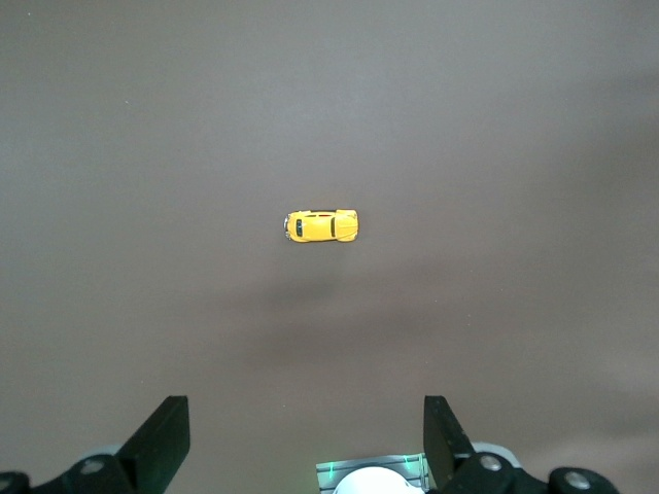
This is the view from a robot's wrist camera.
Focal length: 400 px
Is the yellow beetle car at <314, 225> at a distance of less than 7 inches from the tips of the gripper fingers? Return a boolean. false
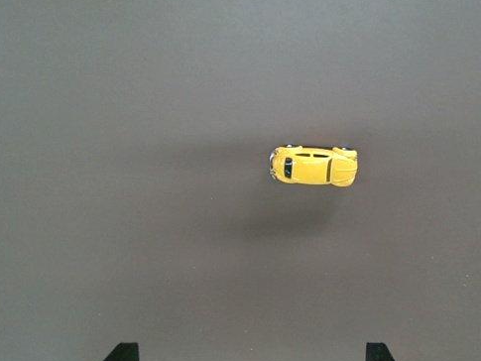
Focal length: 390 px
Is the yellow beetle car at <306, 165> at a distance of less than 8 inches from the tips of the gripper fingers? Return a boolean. false
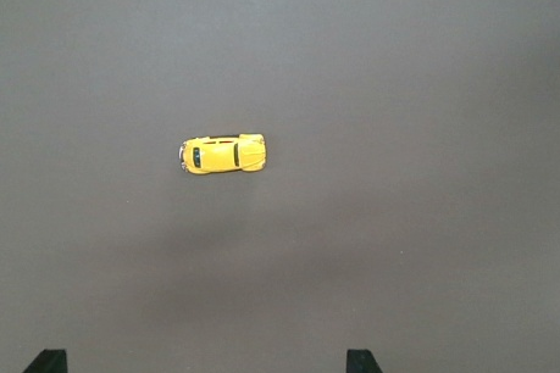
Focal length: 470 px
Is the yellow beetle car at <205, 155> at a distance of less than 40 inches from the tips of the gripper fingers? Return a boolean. true
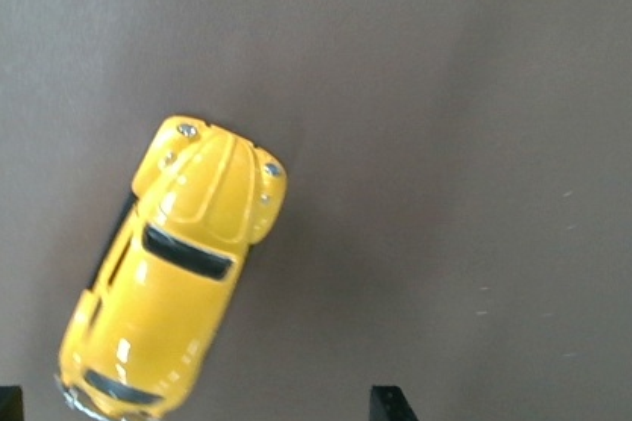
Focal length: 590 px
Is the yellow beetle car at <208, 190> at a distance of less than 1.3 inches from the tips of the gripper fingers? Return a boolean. false
